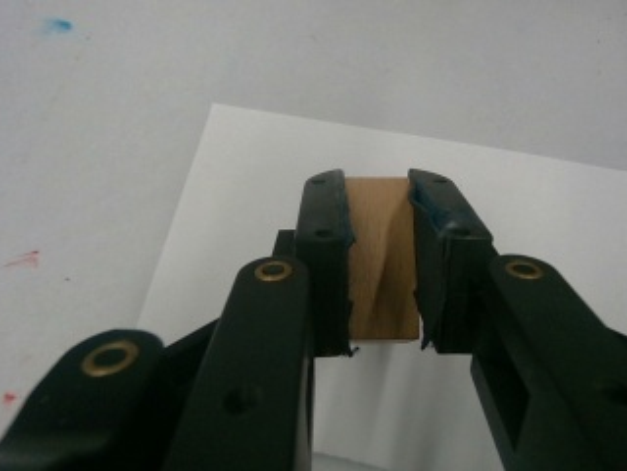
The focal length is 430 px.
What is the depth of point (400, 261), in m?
0.105
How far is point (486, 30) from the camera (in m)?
0.157
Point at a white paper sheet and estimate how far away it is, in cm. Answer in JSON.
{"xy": [561, 210], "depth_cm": 13.6}
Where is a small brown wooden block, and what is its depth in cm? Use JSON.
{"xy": [383, 261], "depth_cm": 10.5}
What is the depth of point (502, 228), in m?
0.135
